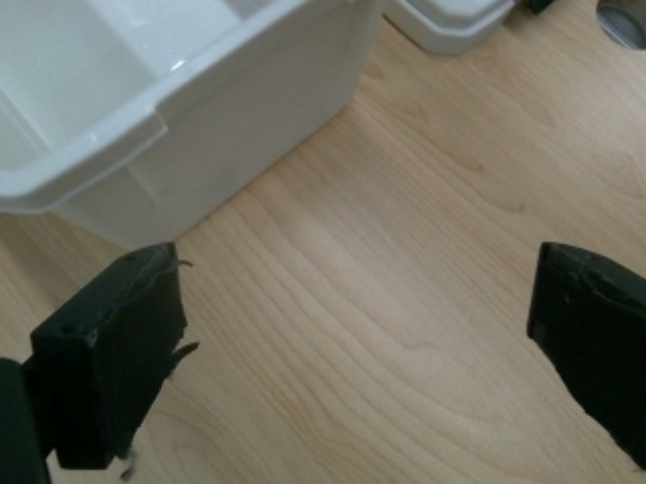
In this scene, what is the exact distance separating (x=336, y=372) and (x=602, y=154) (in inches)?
8.18

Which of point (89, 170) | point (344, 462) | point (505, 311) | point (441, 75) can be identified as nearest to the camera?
point (89, 170)

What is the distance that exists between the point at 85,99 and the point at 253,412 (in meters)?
0.196

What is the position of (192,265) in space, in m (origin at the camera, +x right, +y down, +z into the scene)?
(-0.069, 0.012, 0.231)

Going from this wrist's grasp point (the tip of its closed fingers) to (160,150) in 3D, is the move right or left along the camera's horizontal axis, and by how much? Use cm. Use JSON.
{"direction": "left", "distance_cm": 6.1}

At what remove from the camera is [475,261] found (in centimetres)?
24.4

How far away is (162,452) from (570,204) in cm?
25.8

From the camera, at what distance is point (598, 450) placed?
225 mm

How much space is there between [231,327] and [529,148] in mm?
203

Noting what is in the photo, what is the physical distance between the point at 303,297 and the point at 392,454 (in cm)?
9.0

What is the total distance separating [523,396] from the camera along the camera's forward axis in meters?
0.229

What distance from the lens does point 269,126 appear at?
0.194 metres

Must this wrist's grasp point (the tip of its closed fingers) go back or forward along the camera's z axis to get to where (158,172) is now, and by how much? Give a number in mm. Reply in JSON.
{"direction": "forward", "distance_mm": 43}

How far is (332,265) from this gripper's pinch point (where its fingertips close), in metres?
0.125

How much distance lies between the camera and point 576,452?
0.224 metres

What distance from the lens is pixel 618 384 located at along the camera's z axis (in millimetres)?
72

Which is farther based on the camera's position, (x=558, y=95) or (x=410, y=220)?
(x=558, y=95)

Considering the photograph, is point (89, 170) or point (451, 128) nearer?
point (89, 170)

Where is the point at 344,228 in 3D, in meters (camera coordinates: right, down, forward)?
(0.012, -0.007, 0.242)

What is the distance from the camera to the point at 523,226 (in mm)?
251

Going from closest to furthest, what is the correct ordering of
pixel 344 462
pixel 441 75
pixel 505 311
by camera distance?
1. pixel 344 462
2. pixel 505 311
3. pixel 441 75

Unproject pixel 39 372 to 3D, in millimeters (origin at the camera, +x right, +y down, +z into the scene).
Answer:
(-42, 19, 64)

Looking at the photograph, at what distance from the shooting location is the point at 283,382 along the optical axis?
22.1cm

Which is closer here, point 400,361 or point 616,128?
point 400,361

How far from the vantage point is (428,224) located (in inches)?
9.71

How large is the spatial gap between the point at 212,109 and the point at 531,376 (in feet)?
0.673

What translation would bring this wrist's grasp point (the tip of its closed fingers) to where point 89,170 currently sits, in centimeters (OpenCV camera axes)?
(-6.6, -2.4, -0.3)
